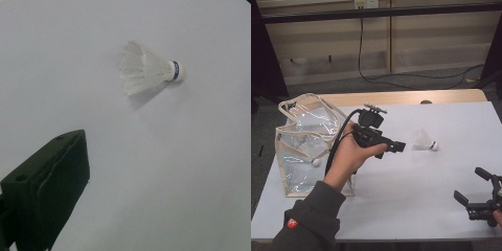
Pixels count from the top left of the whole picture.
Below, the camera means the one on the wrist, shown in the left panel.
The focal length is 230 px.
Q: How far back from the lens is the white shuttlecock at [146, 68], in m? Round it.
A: Approximately 0.24 m
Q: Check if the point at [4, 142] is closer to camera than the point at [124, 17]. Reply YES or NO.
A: YES
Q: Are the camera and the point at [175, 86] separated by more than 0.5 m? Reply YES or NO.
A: NO
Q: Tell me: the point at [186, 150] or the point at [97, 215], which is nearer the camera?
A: The point at [97, 215]
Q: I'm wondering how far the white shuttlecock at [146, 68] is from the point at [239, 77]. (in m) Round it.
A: Approximately 0.16 m
